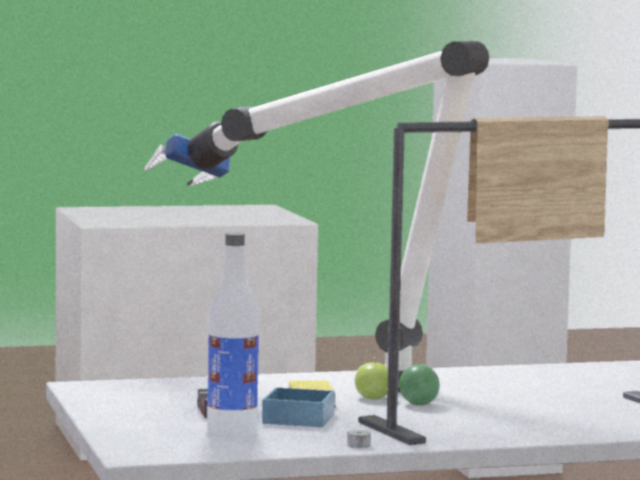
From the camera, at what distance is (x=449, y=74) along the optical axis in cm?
313.1

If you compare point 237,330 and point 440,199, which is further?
point 440,199

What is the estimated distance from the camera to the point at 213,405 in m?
2.913

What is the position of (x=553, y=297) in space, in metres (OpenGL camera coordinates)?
(0.666, -0.164, -5.558)

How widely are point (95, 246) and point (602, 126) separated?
2790 millimetres

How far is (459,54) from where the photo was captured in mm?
3117

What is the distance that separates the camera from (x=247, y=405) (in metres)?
2.910

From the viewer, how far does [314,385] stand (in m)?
3.163

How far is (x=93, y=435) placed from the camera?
289.9cm

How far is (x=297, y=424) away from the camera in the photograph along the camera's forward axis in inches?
117.62

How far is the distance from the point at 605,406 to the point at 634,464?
2670mm

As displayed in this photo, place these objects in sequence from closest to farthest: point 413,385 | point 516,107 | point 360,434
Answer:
point 360,434, point 413,385, point 516,107

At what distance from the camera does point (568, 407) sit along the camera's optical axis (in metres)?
3.159

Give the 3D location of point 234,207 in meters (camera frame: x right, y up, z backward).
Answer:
(-0.270, 0.103, -6.153)

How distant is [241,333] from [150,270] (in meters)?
2.794

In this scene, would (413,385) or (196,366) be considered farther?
(196,366)

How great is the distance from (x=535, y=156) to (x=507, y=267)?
2531 millimetres
